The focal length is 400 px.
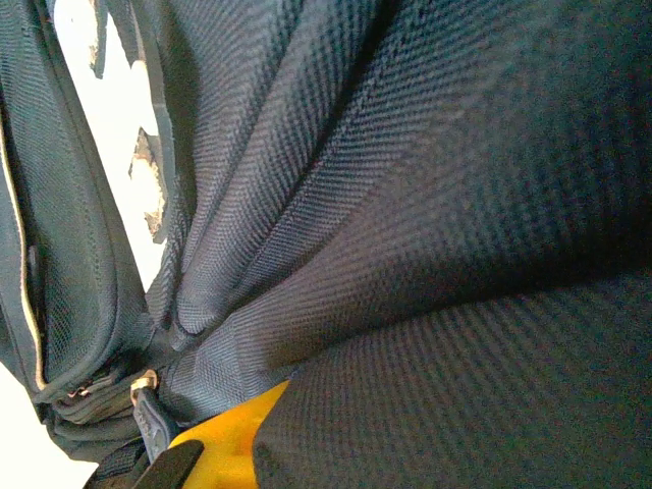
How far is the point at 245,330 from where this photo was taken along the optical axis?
0.328ft

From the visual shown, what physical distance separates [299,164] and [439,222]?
0.104 feet

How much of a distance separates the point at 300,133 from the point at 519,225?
41 mm

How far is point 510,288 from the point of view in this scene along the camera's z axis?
0.06 metres

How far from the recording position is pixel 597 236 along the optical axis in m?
0.05

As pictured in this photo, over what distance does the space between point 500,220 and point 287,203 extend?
1.75 inches

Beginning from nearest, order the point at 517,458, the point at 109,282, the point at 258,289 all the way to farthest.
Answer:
the point at 517,458
the point at 258,289
the point at 109,282

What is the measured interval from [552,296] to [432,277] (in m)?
0.02

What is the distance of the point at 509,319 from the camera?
5.3cm

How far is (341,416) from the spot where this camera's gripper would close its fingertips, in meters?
0.04

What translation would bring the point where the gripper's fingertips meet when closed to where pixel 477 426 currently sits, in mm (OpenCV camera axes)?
(15, -14, -47)

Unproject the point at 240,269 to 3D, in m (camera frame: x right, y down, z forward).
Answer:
(-0.021, 0.005, 0.098)

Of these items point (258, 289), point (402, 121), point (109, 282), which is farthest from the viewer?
point (109, 282)

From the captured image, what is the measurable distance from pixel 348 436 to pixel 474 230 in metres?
0.03

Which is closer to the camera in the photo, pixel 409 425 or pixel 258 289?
pixel 409 425

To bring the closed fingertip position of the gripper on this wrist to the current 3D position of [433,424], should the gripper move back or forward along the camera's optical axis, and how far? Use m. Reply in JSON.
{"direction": "back", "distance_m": 0.045}

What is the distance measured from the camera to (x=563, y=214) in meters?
0.05

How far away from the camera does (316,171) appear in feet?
0.26

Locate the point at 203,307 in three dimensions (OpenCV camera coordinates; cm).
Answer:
(-3.4, 1.6, 11.0)

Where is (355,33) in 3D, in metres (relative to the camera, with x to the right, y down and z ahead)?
(0.004, -0.033, 0.061)

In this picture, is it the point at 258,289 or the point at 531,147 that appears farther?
the point at 258,289

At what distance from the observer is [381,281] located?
0.07 meters

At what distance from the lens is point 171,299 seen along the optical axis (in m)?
0.12

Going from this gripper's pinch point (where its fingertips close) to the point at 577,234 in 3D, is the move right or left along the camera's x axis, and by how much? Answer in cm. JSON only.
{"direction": "right", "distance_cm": 3.2}

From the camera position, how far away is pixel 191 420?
0.432ft
